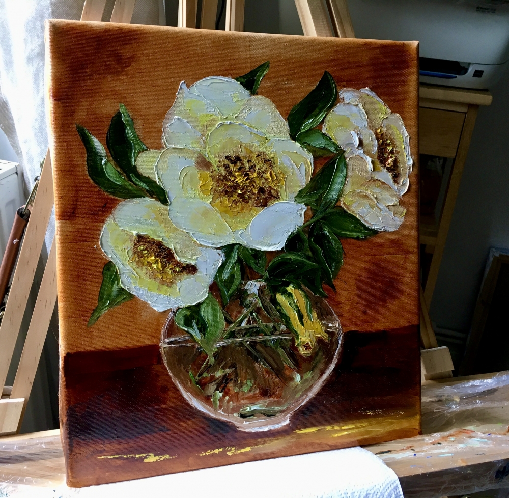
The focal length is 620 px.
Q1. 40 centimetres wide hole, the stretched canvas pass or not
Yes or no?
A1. Yes.

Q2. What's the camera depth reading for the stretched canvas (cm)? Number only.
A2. 48.9

